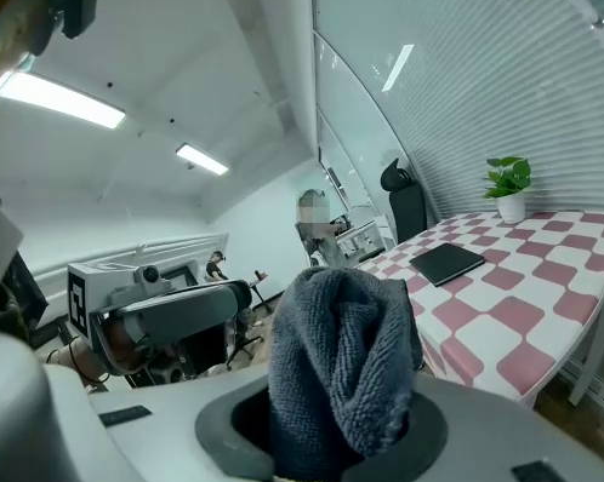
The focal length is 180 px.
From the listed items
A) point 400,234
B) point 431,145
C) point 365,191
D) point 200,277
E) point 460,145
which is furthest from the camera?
point 200,277

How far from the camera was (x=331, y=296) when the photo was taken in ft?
0.220

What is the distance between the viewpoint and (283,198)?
4214 millimetres

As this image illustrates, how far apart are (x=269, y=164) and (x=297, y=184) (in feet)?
2.712

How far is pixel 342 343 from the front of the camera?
0.190ft

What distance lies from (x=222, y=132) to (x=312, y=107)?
179.0 centimetres

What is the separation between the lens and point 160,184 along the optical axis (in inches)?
123.99

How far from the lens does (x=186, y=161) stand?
3126mm

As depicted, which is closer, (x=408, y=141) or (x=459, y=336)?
(x=459, y=336)

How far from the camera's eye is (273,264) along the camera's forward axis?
4.284 meters

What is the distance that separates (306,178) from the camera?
415.5cm

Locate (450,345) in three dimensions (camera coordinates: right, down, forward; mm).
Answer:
(226, 155, 196)

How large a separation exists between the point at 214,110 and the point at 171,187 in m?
1.837

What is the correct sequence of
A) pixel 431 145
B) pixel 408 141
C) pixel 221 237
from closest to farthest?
pixel 431 145, pixel 408 141, pixel 221 237

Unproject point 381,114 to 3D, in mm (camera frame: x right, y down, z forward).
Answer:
(490, -847, 1031)

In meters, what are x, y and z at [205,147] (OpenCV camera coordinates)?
(-1.800, -1.773, 3.148)

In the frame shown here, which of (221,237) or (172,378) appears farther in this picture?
(221,237)

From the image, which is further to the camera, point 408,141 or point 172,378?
point 408,141

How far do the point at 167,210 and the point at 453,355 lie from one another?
14.311 ft

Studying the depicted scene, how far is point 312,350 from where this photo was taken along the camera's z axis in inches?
2.22

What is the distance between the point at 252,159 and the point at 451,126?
4.291 meters

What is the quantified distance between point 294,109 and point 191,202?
120.42 inches

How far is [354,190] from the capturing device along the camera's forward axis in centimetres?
264.6
